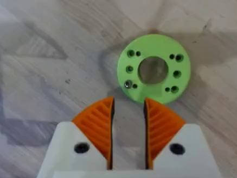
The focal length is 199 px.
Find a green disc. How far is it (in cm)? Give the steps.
Position in the image: (154, 68)
Opposite edges: (117, 66), (190, 70)
Apparent size = sqrt((190 - 117)^2 + (70 - 66)^2) = 73 px
Physical size ≈ 8.9 cm
Depth = focal length * physical size / apparent size = 199 * 8.9 / 73 = 24.3 cm
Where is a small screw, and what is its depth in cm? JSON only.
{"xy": [127, 84], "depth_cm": 25.4}
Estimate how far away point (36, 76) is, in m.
0.28
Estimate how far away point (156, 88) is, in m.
0.24
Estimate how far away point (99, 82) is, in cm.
26.9
